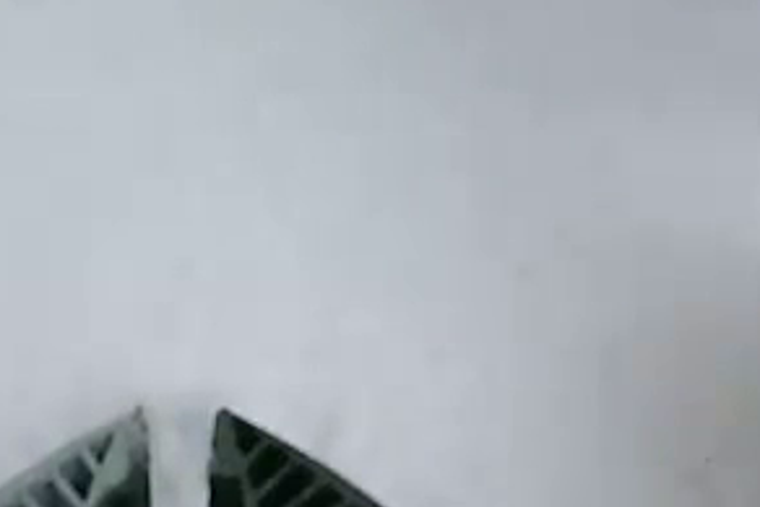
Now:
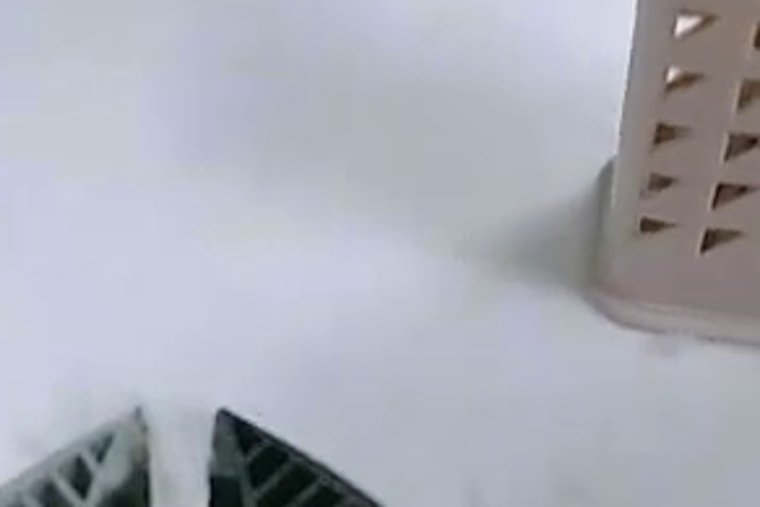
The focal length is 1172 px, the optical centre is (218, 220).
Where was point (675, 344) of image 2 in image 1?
out of view
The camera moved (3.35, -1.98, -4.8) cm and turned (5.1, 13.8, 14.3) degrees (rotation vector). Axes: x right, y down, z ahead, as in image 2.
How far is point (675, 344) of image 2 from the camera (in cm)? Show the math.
In image 1: out of view, so can't triangulate
Estimated depth ≈ 30.5 cm
